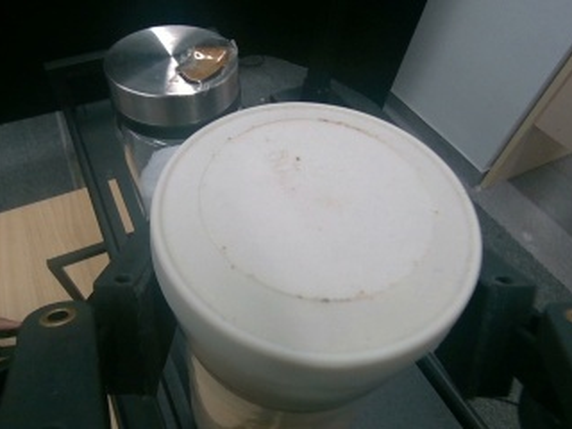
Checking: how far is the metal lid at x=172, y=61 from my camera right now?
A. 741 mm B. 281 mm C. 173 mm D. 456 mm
C
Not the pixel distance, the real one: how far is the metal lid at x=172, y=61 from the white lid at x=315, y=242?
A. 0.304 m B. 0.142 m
B
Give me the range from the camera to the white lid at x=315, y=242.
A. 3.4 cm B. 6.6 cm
B
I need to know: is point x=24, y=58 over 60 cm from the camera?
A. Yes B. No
A
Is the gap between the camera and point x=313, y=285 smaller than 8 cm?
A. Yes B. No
A
